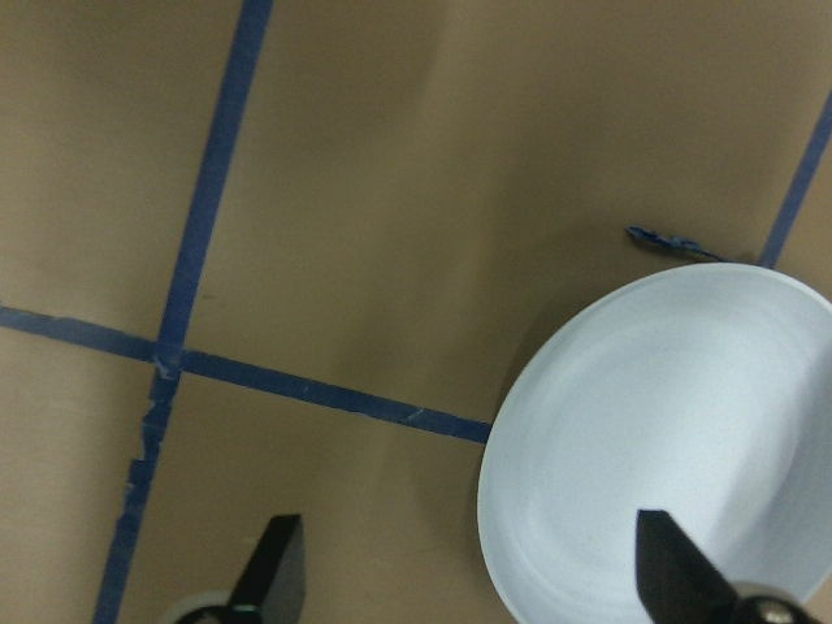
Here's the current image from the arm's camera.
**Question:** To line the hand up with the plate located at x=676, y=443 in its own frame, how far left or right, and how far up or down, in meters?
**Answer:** Right by 0.118 m and down by 0.024 m.

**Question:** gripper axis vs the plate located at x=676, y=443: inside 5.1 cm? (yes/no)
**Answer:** No.

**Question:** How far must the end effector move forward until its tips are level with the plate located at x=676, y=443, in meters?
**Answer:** 0.144 m.

